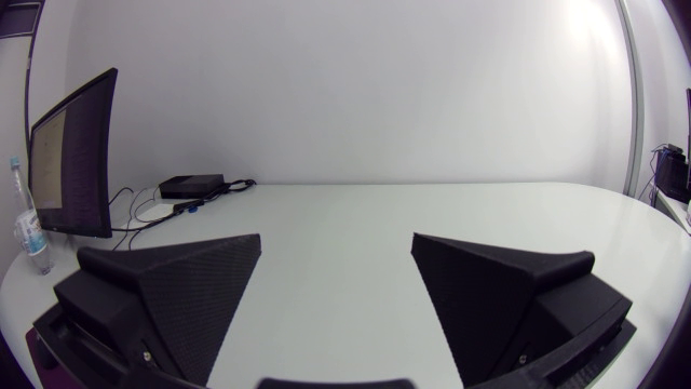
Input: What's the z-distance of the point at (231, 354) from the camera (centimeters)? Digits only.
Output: 21.2
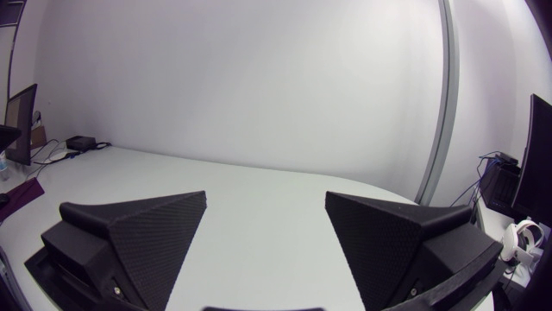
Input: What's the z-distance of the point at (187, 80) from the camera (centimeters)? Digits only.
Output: 73.7
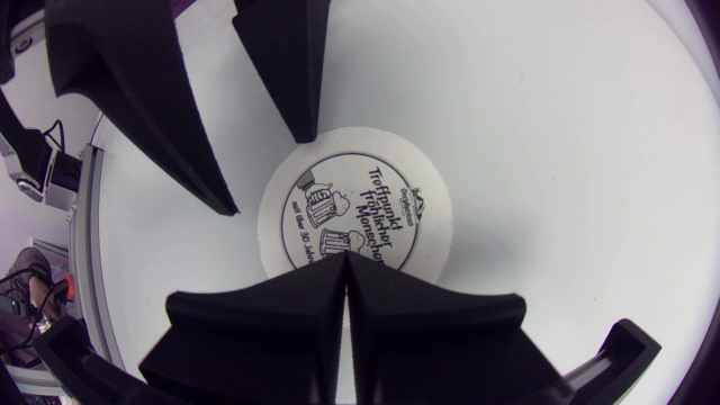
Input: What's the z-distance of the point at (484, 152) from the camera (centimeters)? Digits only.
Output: 11.2
